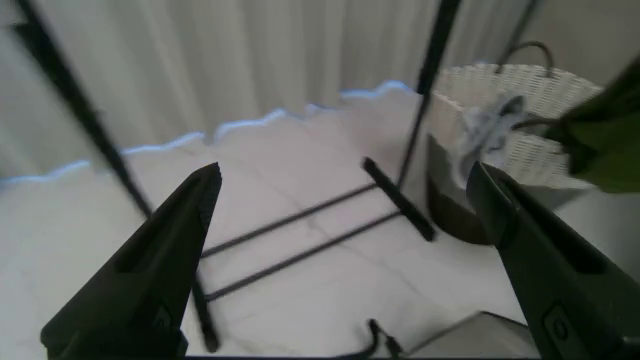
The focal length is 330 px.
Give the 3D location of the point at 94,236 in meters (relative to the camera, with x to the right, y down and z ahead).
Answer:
(-0.736, 0.178, 1.039)

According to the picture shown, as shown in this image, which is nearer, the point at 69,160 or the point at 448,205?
the point at 448,205

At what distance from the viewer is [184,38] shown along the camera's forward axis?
1.071 metres

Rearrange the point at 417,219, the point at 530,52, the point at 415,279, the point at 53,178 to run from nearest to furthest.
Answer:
the point at 415,279 < the point at 417,219 < the point at 53,178 < the point at 530,52

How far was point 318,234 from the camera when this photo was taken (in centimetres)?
106.4

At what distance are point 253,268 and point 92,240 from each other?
54.3 cm

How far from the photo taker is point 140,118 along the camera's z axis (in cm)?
122.2

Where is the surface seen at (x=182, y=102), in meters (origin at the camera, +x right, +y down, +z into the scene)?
(-0.528, -0.306, 1.235)

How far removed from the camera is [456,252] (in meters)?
1.028

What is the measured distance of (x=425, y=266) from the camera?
0.993 metres

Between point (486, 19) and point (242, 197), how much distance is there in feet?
4.631

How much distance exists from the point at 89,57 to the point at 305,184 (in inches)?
32.44

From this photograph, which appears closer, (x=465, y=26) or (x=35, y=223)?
(x=35, y=223)

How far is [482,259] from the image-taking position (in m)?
1.013

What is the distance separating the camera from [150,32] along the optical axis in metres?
1.042

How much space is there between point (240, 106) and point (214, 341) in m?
0.920

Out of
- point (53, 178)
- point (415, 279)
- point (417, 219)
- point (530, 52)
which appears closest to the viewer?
point (415, 279)

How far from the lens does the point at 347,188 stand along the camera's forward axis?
3.944 ft

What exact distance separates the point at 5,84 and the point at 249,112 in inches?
30.71

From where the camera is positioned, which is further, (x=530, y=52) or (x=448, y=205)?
(x=530, y=52)

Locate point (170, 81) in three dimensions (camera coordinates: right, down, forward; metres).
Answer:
(-0.548, -0.369, 1.176)

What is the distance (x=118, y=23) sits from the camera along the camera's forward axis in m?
0.981

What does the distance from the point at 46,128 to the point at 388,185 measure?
1.203m
